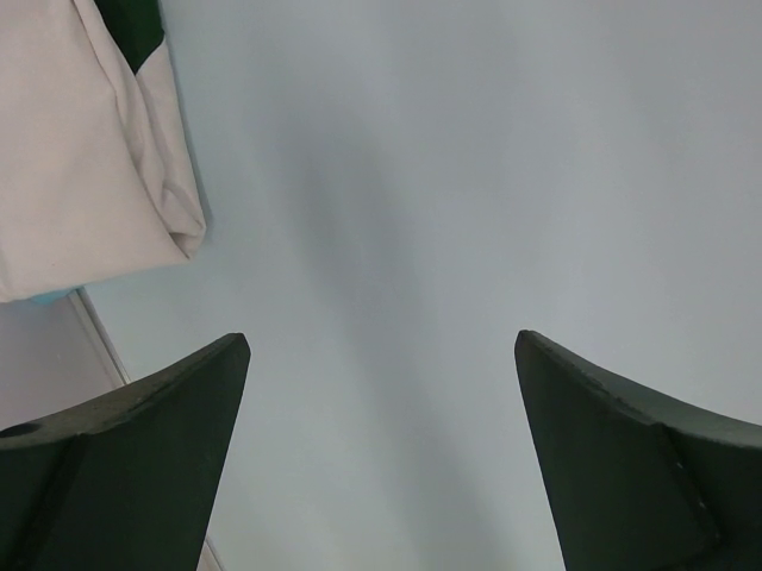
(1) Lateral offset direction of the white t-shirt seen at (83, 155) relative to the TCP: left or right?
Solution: left
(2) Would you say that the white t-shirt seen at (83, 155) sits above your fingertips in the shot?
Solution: yes
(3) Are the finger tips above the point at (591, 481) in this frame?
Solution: yes
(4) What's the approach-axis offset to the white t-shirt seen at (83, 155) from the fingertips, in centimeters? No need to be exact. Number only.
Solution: 15
